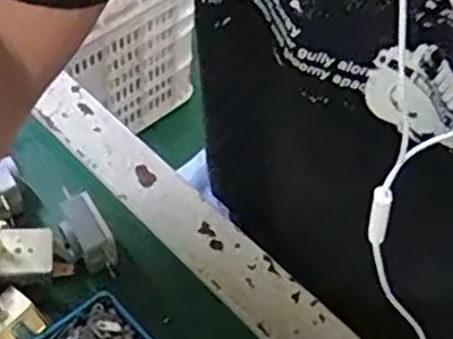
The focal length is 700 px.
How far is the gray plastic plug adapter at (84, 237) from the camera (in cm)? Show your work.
Opposite edges: (62, 186), (115, 276)
Real span: about 5.8 cm
Span in the image = sqrt((115 - 62)^2 + (276 - 186)^2) = 104 px
Distance from the camera = focal length * real span / span in the image = 700 * 5.8 / 104 = 39.0 cm
